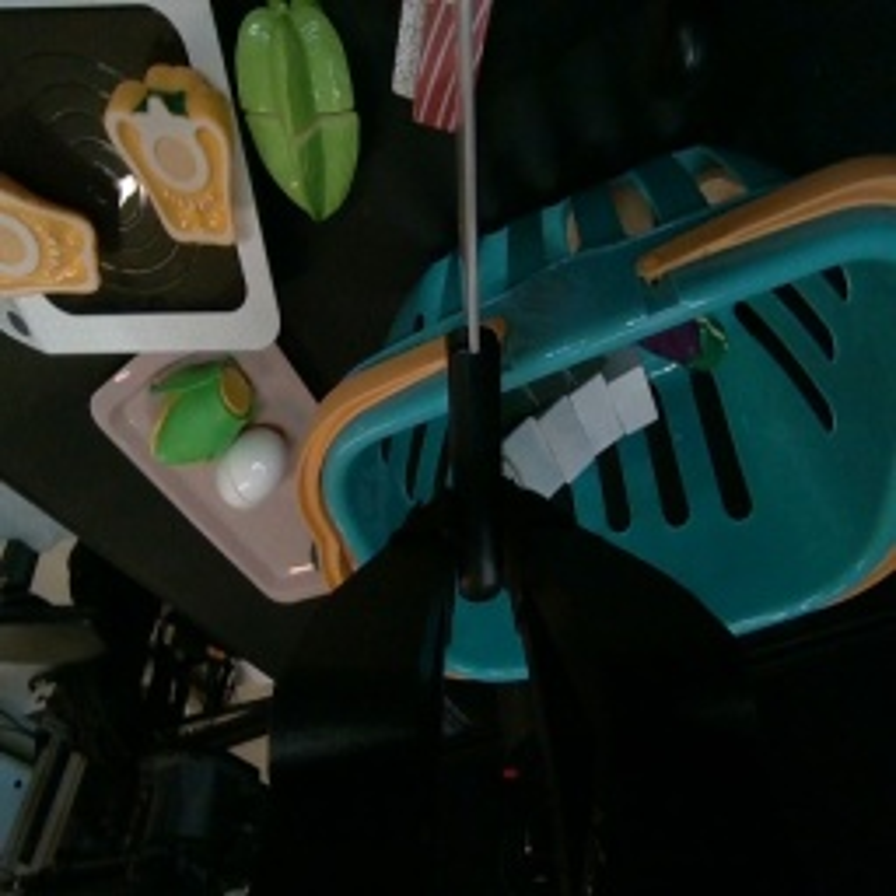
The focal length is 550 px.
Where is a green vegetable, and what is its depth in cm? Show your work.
Position in the image: (295, 99)
Endpoints: (247, 121), (356, 99)
Span in pixels = sqrt((356 - 247)^2 + (121 - 99)^2) = 111 px
Physical span ≈ 5.2 cm
Depth = focal length * physical span / span in pixels = 550 * 5.2 / 111 = 25.8 cm
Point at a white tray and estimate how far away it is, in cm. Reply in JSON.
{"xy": [106, 183], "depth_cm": 26.7}
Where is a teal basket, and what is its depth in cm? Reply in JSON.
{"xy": [719, 421], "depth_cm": 33.7}
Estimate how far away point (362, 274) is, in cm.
33.2
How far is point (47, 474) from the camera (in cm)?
44.0
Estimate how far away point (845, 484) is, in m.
0.27
